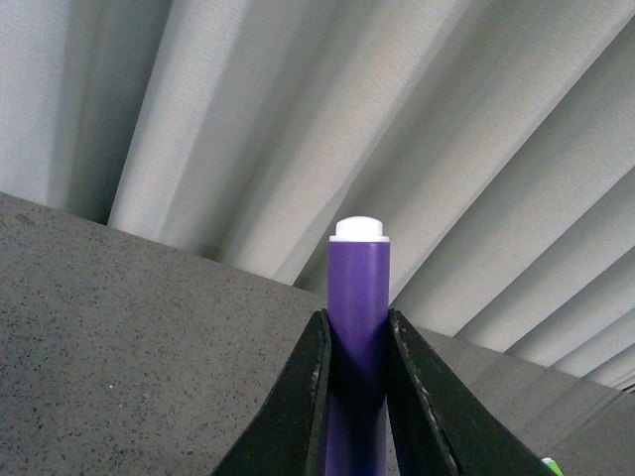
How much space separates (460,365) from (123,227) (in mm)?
434

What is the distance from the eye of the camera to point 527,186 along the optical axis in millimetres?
425

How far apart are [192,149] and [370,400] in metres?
0.300

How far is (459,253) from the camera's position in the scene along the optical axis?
1.559 feet

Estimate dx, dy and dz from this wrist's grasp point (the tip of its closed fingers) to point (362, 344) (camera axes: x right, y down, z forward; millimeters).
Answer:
(1, 1, -14)

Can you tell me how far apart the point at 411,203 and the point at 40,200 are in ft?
1.157

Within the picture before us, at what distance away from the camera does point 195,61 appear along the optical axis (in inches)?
11.69

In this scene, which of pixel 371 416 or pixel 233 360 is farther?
pixel 233 360

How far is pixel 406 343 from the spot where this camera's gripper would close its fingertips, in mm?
20

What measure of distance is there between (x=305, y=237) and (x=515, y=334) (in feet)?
1.180

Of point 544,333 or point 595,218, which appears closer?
point 595,218

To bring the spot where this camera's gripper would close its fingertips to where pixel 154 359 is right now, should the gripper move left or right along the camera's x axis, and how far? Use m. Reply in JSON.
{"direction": "left", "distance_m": 0.130}

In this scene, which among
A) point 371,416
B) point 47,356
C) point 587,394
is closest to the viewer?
point 371,416

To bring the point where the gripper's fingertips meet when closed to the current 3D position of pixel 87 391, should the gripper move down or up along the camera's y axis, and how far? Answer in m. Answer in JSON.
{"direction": "down", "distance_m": 0.072}

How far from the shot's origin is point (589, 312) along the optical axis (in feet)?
1.862

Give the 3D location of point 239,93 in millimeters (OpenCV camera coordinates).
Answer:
(-64, -124, 327)

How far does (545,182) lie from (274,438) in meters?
0.445

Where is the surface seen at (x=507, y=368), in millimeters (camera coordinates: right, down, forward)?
(278, 182, 575)

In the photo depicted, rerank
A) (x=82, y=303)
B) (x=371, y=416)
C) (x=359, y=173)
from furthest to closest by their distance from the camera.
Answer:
1. (x=359, y=173)
2. (x=82, y=303)
3. (x=371, y=416)

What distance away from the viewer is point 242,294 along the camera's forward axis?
400 mm

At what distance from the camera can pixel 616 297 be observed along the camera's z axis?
1.793ft

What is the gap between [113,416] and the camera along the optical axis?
246 mm

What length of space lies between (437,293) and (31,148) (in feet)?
1.485

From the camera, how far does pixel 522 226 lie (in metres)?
0.443

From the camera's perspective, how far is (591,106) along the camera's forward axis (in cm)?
37.4

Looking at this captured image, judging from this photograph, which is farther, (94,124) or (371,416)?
(94,124)

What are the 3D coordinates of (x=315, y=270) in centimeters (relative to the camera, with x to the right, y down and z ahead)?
(-0.3, 3.2, 47.7)
